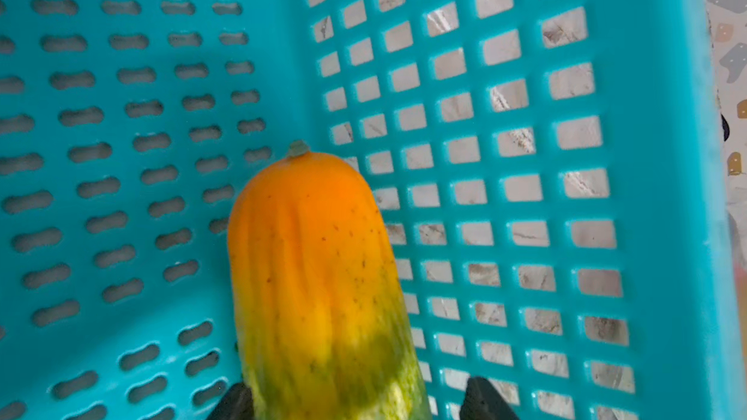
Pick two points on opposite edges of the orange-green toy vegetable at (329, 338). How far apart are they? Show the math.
True size ≈ 4.4 cm
Edges: (241, 359), (409, 320)
Size in pixels = √((409 - 241)² + (359 - 320)²) = 172 px
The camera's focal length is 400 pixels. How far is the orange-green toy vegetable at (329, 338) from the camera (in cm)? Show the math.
Depth = focal length · true size / size in pixels = 400 · 4.4 / 172 = 10.2 cm
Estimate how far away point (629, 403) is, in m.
0.091
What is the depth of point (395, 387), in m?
0.103
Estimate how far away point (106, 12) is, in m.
0.112
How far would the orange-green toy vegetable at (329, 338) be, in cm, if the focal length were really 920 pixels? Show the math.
Depth = focal length · true size / size in pixels = 920 · 4.4 / 172 = 23.5 cm
